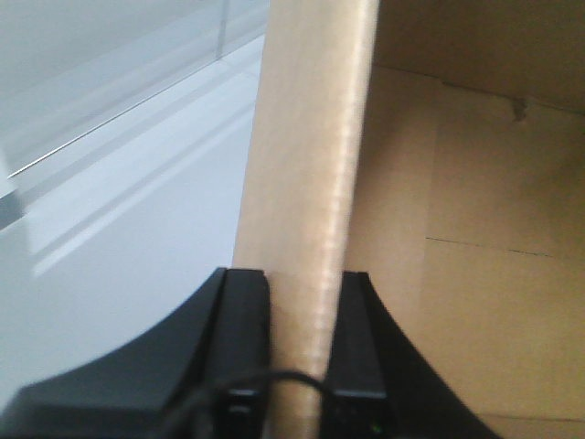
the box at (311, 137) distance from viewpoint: 104 mm
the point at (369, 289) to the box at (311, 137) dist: 38 mm
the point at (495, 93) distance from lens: 395 mm
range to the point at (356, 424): 78 mm
